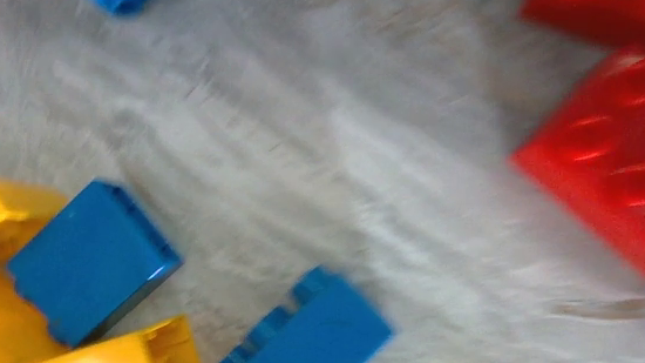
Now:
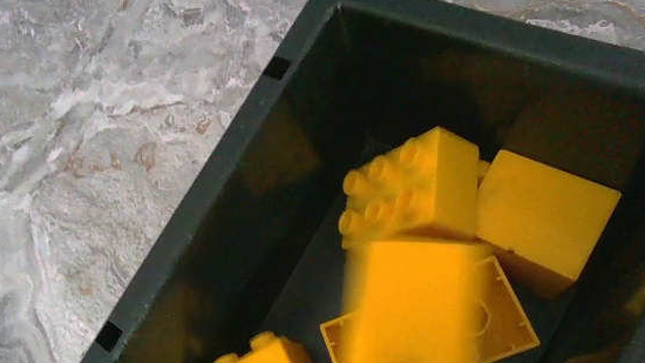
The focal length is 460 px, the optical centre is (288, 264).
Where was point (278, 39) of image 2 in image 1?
out of view
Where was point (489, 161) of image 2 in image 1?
out of view
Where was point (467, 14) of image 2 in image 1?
out of view
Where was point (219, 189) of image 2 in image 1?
out of view
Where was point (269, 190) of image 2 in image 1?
out of view
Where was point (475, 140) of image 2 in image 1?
out of view
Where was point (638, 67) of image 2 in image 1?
out of view
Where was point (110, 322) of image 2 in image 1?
out of view
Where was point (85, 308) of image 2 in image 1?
out of view
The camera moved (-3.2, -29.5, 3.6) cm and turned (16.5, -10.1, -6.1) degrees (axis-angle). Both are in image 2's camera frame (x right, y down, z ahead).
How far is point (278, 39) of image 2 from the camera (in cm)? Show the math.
Same point in image 1: out of view, so can't triangulate
Depth by eye ≈ 23.3 cm
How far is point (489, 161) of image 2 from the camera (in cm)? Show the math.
Same point in image 1: out of view, so can't triangulate
Depth by eye ≈ 16.2 cm
